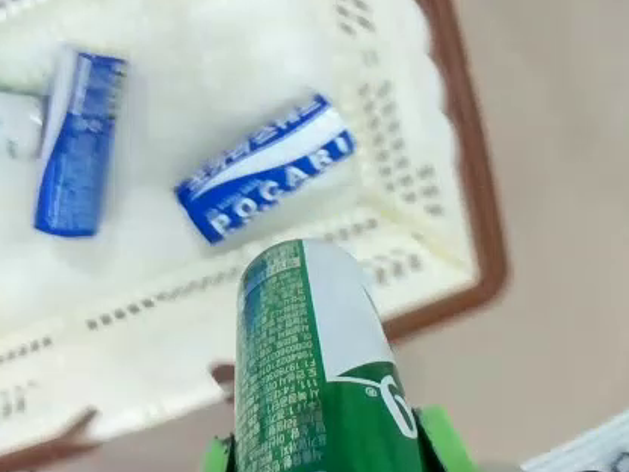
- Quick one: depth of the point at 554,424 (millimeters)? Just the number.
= 607
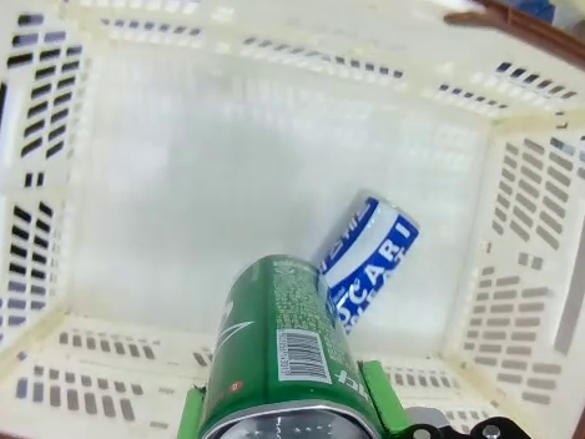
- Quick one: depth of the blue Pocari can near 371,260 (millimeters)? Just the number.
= 365
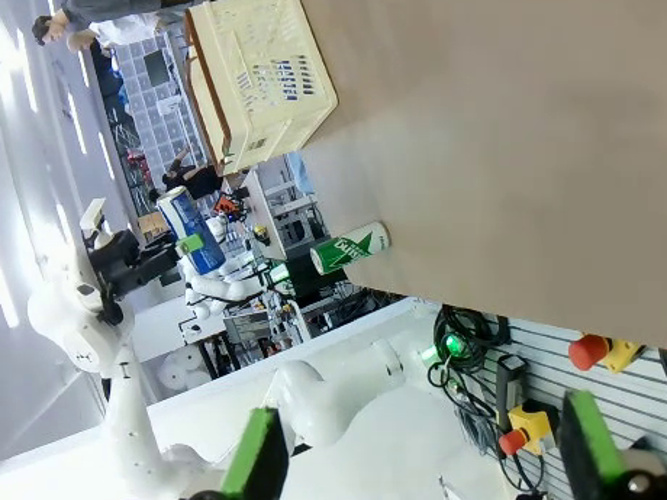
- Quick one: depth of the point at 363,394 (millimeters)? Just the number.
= 1044
